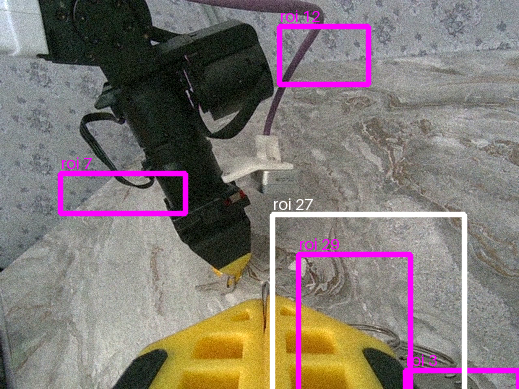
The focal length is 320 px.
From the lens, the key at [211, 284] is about 35.3 cm away.
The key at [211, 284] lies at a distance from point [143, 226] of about 19.6 cm.
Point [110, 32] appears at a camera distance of 20.5 cm.
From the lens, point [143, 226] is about 49.3 cm away.
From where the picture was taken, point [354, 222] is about 33.1 cm away.
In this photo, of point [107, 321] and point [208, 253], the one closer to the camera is point [208, 253].
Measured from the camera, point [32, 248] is 60.4 cm away.
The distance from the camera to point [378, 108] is 45.5 cm.
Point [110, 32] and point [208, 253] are 18.6 cm apart.
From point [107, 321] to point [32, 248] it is 34.3 cm.
